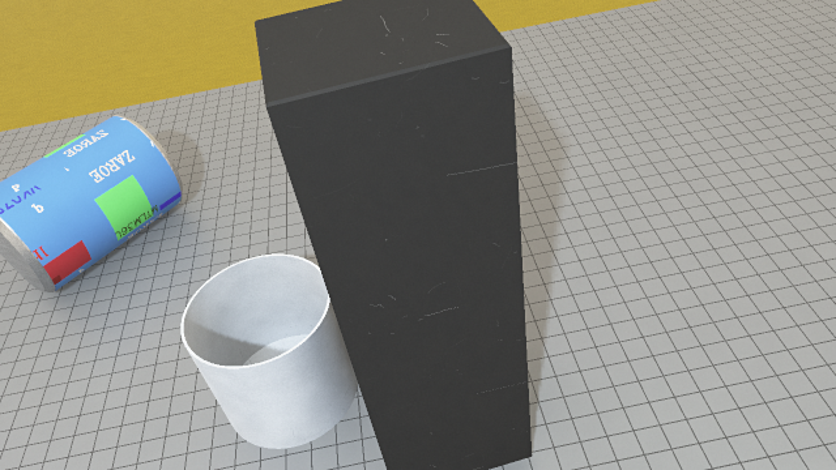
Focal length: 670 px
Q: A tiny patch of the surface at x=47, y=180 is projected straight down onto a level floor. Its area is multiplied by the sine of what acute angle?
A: 67 degrees
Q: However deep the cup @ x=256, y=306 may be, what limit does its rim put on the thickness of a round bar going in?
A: 7 centimeters
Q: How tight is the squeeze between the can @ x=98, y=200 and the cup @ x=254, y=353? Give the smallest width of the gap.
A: 14 centimeters
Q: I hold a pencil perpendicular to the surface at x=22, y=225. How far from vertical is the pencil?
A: 48 degrees
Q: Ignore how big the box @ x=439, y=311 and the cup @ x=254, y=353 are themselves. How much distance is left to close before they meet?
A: 1 centimeter
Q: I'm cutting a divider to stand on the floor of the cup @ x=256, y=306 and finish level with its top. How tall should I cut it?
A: 6 centimeters
